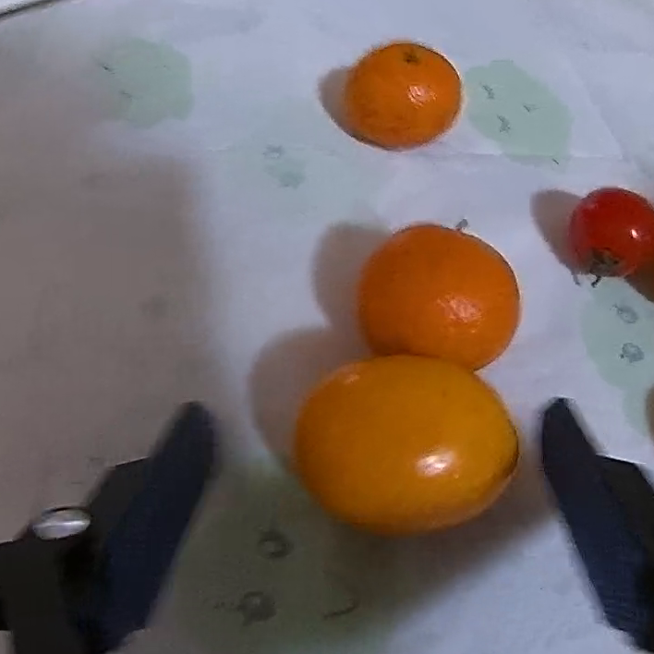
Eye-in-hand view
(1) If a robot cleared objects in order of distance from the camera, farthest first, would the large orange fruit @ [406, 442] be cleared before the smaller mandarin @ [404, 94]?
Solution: No.
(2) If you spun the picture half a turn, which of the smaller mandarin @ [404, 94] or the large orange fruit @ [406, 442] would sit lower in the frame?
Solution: The smaller mandarin.
